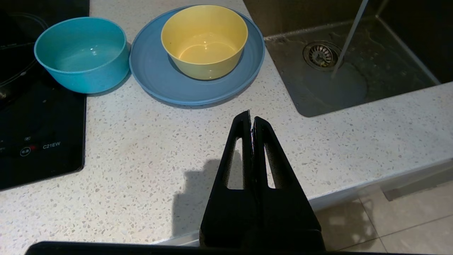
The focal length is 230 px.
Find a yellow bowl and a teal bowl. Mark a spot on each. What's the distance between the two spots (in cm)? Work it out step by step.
Yellow bowl: pixel (205, 40), depth ≈ 36.4 cm
Teal bowl: pixel (82, 54), depth ≈ 35.3 cm
Offset across the image ≈ 19.2 cm
Depth offset = 36.4 - 35.3 = 1.1 cm
Straight-line distance = √(offset across the image² + depth offset²) = √(19.2² + 1.1²) = 19.2 cm
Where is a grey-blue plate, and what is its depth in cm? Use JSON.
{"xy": [155, 76], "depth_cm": 33.0}
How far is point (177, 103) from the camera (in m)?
0.30
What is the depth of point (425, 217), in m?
1.03
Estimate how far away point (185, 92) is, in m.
0.32
